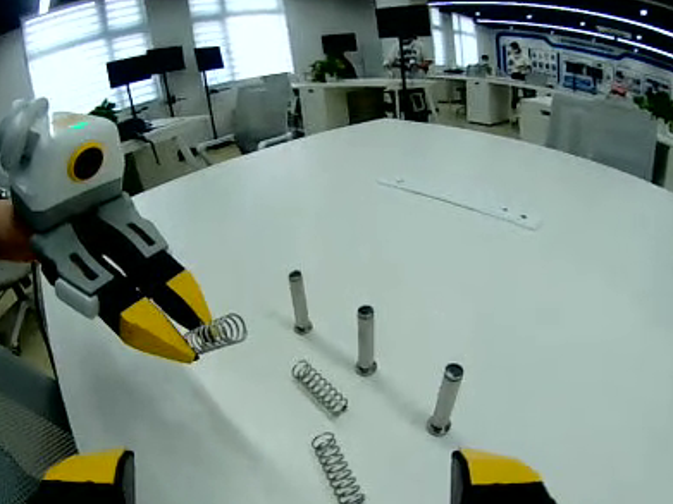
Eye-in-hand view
From the lens, the point at <398, 109> is about 3754 millimeters away.
From where the picture was taken, the point at <43, 55> is about 2795 millimeters away.
The photo places the point at <226, 331> at a depth of 184 millimeters.
The point at <346, 227> lies at roughly 502 millimeters from the camera.
Relative to the camera, the point at <529, 255> sits at a depth of 414 millimeters.
The distance from the point at <398, 109> to the point at <360, 19> is 3213 millimeters.
The estimated distance from the point at <346, 227> to the point at <226, 331> is 335 millimeters.
The actual distance between the point at <529, 255> and the point at <43, 55> is close to 4976 millimeters.
